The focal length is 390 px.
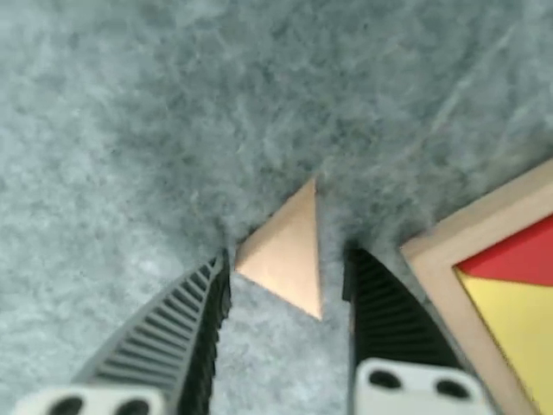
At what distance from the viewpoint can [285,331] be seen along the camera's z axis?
137 millimetres

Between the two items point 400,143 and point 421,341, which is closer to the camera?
point 421,341

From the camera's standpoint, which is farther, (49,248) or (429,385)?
(49,248)

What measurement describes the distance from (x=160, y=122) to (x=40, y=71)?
31 mm

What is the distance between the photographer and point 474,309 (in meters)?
0.123

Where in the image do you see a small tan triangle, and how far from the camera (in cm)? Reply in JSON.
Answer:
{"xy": [289, 246], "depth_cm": 11.5}

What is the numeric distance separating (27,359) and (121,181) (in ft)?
0.270

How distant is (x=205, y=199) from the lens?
11.5 cm

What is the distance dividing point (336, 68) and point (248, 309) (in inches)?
3.20

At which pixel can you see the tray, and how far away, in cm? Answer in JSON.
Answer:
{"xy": [484, 228], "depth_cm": 11.2}

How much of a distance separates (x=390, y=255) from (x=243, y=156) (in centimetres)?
5.6

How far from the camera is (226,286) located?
0.386ft

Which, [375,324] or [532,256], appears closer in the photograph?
[375,324]

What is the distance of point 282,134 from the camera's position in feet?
0.350

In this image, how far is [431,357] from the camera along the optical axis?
3.19 inches

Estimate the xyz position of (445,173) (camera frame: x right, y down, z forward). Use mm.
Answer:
(49, -11, 112)

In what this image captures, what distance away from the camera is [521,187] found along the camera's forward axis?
0.359ft

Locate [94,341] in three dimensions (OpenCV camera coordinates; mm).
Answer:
(-64, 45, 137)

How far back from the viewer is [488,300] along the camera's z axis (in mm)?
121
